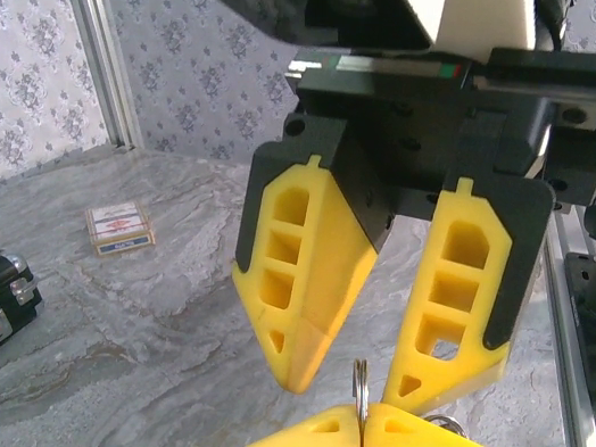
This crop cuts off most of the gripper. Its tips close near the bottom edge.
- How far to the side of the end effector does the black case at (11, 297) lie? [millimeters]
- 276 mm to the left
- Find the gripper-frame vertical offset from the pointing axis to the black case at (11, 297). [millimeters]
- 105 mm down
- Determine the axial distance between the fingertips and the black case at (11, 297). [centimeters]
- 23.4 cm
